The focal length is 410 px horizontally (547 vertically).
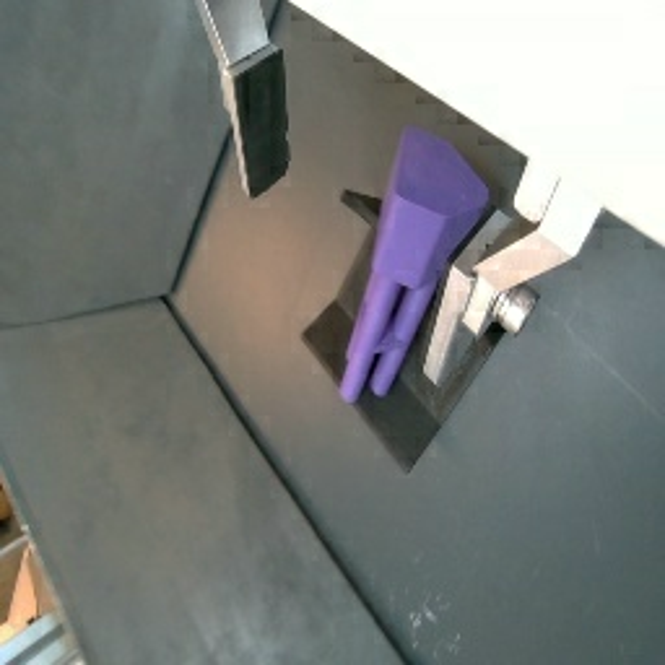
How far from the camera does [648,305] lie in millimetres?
251

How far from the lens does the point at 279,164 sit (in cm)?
16.1

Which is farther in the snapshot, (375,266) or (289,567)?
(289,567)

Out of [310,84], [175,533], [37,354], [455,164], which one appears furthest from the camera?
[37,354]

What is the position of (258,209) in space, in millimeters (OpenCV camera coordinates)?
(-65, -91, 399)

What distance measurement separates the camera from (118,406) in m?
0.433

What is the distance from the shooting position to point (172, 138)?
0.398 meters

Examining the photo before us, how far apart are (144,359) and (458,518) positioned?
13.64 inches

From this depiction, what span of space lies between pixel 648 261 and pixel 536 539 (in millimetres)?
162

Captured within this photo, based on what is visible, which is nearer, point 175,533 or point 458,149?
point 458,149

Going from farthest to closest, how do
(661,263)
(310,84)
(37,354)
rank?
(37,354), (310,84), (661,263)

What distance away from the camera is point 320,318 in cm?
34.8

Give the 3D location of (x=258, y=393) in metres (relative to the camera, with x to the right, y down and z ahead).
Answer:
(-0.069, 0.048, 0.422)

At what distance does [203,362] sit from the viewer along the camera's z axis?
1.493ft

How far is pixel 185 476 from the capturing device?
0.408 metres

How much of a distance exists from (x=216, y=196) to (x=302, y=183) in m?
0.108

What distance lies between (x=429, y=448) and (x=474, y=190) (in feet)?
0.580

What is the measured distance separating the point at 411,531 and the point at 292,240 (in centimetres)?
22.3

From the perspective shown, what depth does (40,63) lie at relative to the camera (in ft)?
1.183

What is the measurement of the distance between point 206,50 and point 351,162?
0.520ft

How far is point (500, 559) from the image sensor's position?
1.024 feet

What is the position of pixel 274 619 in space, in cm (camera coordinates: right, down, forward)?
(-4.6, 19.5, 36.4)

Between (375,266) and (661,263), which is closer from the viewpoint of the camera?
(375,266)
